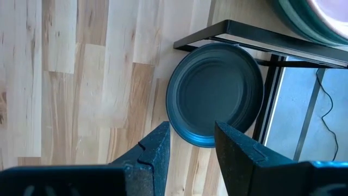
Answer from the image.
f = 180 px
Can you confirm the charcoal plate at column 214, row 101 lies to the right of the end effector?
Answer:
yes
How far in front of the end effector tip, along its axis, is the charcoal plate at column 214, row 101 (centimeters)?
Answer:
23.1 centimeters
